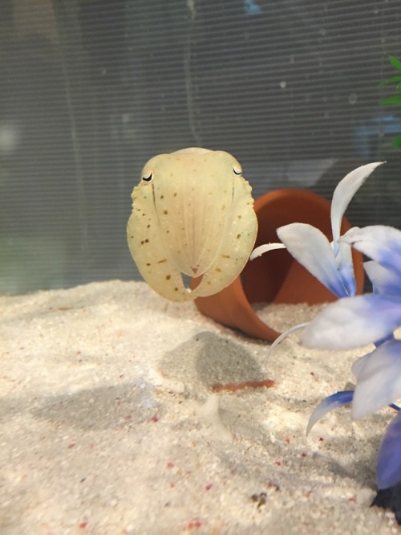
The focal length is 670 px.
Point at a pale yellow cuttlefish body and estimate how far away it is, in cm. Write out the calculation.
Position in the image: (191, 222)
Edges: (180, 300), (202, 149)
Size in pixels = √((202 − 180)² + (300 − 149)²) = 153 px
Physical size ≈ 6.2 cm
Depth = focal length × physical size ÷ size in pixels = 670 × 6.2 ÷ 153 = 27.2 cm
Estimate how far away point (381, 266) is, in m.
0.240
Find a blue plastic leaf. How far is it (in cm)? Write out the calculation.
Position in the image: (347, 195)
Edges: (334, 254), (366, 164)
Size in pixels = √((366 − 334)² + (254 − 164)²) = 96 px
Physical size ≈ 4.0 cm
Depth = focal length × physical size ÷ size in pixels = 670 × 4.0 ÷ 96 = 27.9 cm
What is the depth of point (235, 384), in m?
0.359
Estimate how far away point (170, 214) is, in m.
0.268
